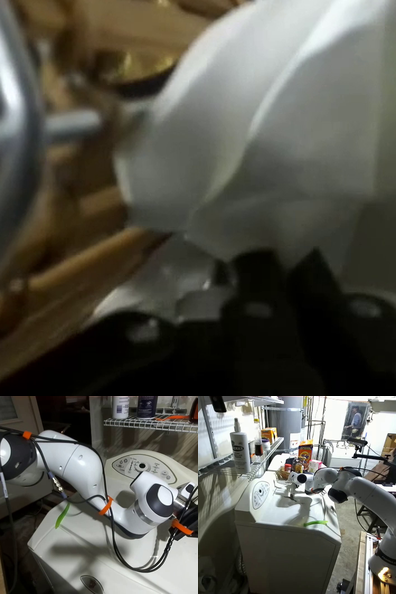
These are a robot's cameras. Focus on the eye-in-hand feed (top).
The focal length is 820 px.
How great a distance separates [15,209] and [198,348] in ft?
0.192

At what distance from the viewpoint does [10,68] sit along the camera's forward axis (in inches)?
2.81

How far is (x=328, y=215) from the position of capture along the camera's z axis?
14.7 centimetres

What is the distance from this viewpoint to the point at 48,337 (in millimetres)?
135

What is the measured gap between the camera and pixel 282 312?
0.129 meters

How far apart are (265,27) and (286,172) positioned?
0.025m

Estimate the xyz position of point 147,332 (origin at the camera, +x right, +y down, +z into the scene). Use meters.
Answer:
(-0.008, 0.020, 0.120)

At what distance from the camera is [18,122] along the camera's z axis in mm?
70

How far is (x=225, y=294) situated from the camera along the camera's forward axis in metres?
0.146

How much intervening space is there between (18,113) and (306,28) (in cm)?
6.6

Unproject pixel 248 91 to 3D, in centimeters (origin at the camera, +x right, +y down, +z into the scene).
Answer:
(0.8, -1.7, 12.9)

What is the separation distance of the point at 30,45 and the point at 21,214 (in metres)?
0.016

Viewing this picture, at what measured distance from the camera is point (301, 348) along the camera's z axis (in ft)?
0.384

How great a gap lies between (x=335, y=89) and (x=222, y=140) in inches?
0.76

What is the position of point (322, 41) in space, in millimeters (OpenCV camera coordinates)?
(18, -23, 124)

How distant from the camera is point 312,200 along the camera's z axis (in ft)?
0.472

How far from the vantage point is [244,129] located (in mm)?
132
